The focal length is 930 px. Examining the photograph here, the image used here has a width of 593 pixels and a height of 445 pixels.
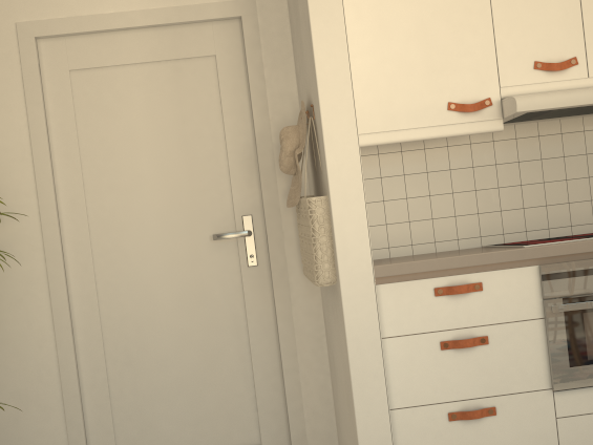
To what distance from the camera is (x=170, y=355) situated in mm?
3769

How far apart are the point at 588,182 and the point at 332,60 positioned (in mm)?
1350

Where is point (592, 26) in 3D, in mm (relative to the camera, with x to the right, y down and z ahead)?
(1113, -734, 3575)

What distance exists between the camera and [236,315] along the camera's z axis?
3.80 meters

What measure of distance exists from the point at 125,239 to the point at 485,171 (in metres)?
1.50

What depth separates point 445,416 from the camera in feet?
10.7

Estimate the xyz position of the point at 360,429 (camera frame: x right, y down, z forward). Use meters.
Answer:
(0.22, 0.71, 3.18)

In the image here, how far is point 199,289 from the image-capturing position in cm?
379

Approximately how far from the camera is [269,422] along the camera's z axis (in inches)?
149

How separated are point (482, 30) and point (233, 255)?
1302 millimetres

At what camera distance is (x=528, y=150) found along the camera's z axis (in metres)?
3.89

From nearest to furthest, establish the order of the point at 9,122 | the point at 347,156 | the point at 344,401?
1. the point at 347,156
2. the point at 344,401
3. the point at 9,122

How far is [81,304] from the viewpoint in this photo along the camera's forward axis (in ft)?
12.2

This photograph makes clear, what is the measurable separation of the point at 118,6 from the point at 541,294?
198cm

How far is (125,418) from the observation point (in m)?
3.74

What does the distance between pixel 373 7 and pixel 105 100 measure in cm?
113

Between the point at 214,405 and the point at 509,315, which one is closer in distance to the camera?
the point at 509,315

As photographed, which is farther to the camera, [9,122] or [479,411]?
[9,122]

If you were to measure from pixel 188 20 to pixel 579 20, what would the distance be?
59.5 inches

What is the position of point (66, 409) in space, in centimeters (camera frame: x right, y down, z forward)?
(-92, 75, 368)

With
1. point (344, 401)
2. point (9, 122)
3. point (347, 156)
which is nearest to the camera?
point (347, 156)

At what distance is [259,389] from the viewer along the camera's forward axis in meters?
3.79

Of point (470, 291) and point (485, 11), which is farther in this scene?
point (485, 11)
